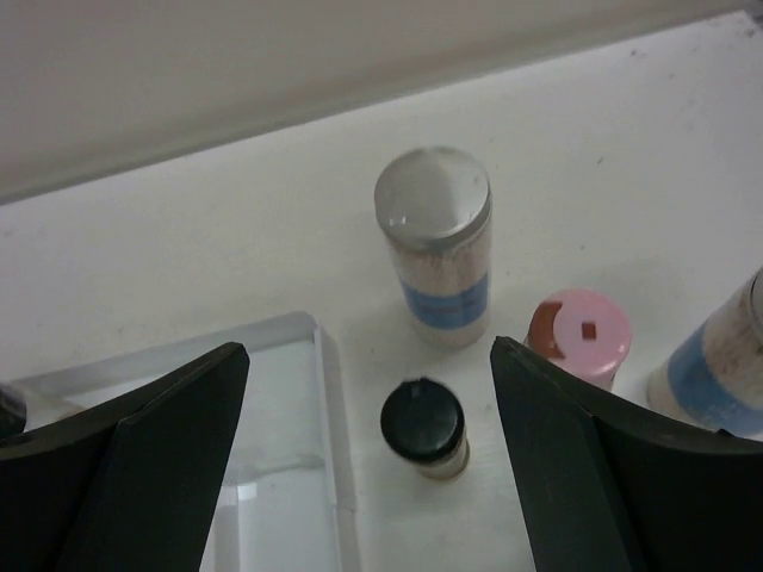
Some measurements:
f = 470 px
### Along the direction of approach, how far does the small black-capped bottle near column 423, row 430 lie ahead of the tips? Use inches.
0.4 in.

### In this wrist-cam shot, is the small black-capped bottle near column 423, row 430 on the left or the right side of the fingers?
Right.

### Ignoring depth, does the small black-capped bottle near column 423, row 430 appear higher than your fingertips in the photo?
No.

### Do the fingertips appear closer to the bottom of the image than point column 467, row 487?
No.

